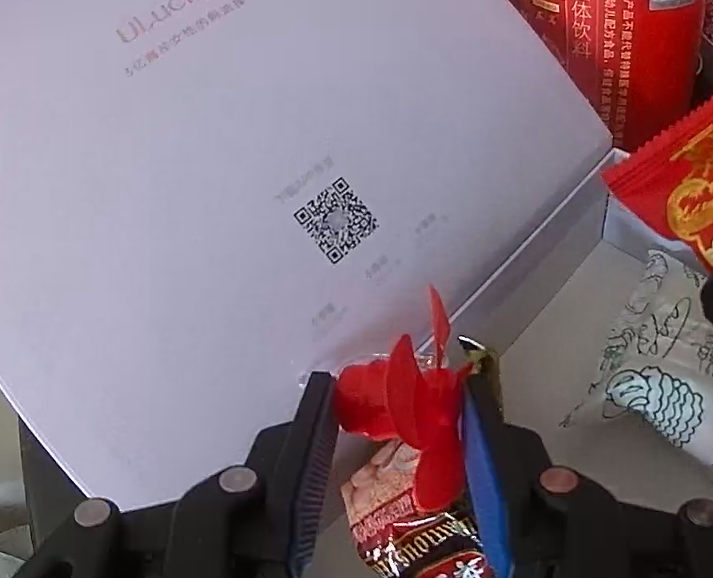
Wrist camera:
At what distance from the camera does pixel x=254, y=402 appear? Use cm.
13.4 cm
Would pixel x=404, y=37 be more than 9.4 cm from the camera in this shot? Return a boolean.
true
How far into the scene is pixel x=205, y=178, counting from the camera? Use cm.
13.4 cm
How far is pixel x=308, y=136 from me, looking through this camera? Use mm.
141 mm
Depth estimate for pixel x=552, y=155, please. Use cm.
16.2 cm
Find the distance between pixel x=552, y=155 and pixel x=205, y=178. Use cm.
11.8 cm
